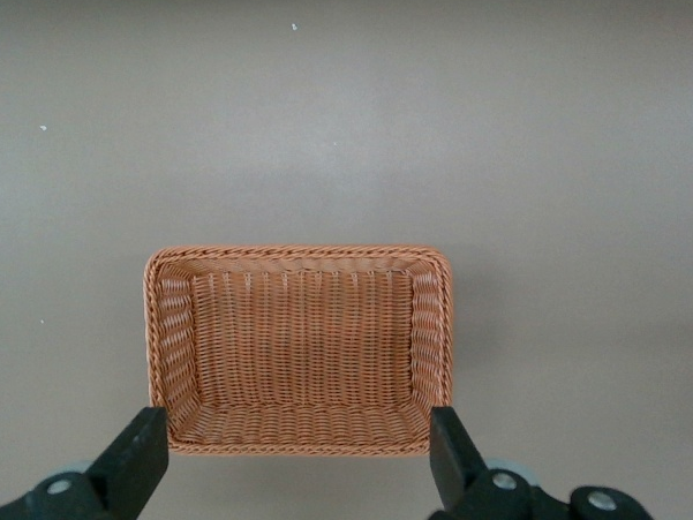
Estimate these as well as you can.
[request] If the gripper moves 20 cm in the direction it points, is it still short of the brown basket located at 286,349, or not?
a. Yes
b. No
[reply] a
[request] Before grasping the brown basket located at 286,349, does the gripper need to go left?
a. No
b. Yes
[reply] b
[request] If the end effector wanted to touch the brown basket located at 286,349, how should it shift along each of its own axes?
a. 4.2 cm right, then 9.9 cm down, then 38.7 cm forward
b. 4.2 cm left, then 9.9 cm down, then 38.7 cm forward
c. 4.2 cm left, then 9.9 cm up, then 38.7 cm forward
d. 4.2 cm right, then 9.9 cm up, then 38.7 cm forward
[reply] b
